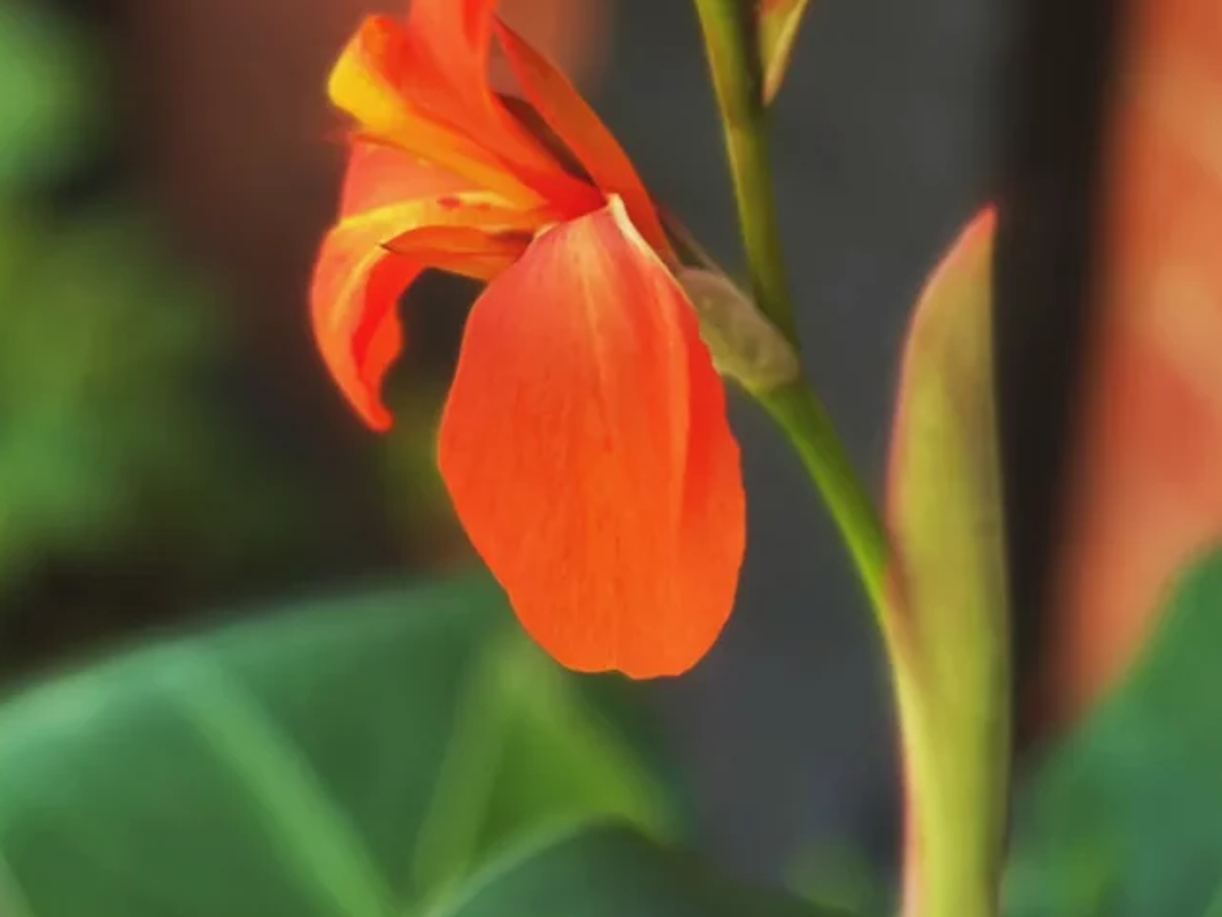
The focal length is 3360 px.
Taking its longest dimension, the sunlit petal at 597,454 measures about six centimetres.
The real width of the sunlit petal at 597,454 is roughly four centimetres.
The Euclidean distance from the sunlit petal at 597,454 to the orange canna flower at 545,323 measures two centimetres.
